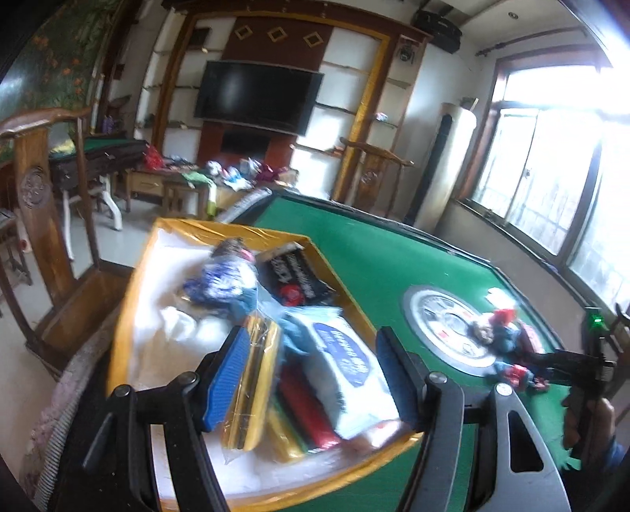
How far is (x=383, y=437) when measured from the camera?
0.150 m

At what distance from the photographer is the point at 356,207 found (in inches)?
55.46

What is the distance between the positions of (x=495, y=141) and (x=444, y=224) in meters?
1.047

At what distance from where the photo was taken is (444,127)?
166.9cm

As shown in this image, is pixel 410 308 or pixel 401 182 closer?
pixel 410 308

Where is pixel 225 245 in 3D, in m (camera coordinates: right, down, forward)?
(-0.097, -0.024, 0.260)

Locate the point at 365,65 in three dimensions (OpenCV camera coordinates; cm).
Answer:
(53.0, -199.7, 176.2)

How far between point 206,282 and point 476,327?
1.376ft

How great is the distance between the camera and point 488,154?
5.588ft

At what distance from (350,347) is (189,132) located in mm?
2877

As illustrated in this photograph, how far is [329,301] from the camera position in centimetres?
27.2

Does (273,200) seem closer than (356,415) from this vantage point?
No

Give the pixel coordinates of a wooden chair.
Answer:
(43, 220)

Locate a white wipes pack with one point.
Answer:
(347, 370)

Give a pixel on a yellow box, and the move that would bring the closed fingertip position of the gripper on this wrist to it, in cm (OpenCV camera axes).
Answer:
(130, 315), offset (-15.5, 0.7, 3.1)

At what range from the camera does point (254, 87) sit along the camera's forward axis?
184.6cm

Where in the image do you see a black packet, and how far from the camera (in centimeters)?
(295, 275), 27.5 centimeters

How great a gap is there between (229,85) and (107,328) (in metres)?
2.579

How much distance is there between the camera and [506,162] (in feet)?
4.903

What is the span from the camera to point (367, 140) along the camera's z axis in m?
2.102
